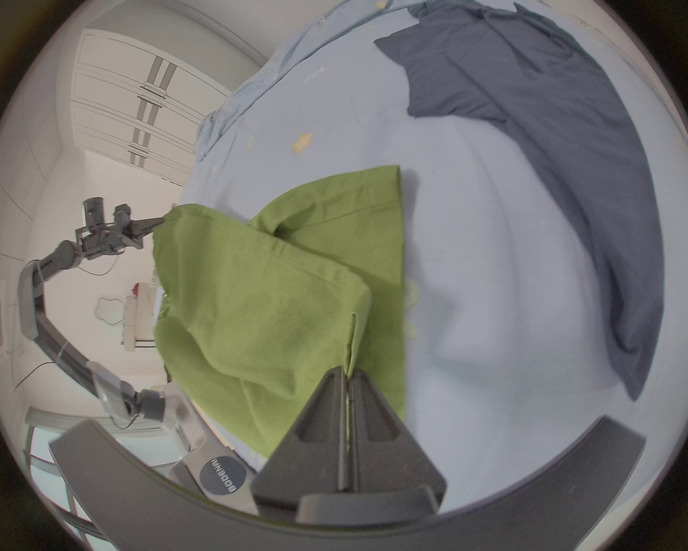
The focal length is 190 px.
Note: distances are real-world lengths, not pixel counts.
For the log: distance between the spot at <302, 323> and the spot at <444, 131>? Tell me briefly.
=> Roughly 18.1 centimeters.
How far does the spot at <383, 144> sit from the spot at <419, 278>? Tell me briefly.
=> They're about 12.0 centimeters apart.
Tell me the distance between the spot at <491, 321> and the spot at <220, 179>. Tell me briefly.
=> Looks like 55.5 centimeters.
How far does the spot at <383, 144> lie from the point of view of this shot? Tell me briefly.
=> It's roughly 13.9 centimeters from the lens.
Say the depth of the spot at <444, 131>. Tell me briefly.
=> Approximately 11.1 centimeters.
Is the distance from the camera to the spot at <463, 332> smaller than the distance from the camera to the spot at <302, 323>? Return a boolean.
=> true
